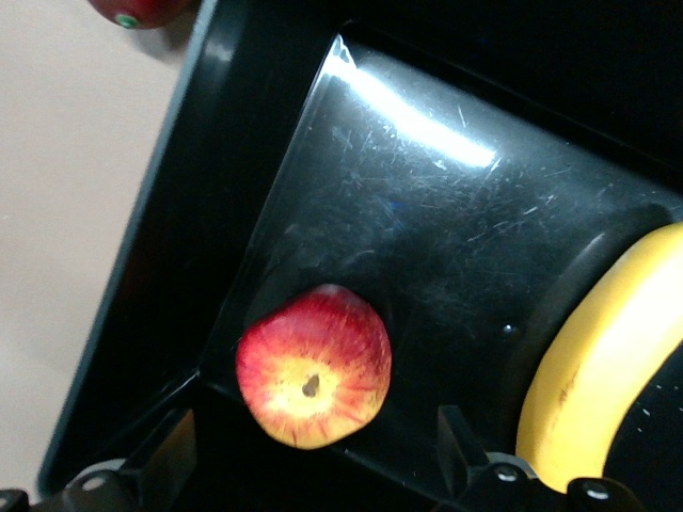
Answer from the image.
Find the real distance, not the image one, between point x=63, y=197 and the box @ x=427, y=213.
21 cm.

How far do you reckon point x=24, y=235 is from the banana @ x=598, y=364?
32 cm.

Length of the straight line joining point x=60, y=31 and point x=347, y=198?
18 cm.

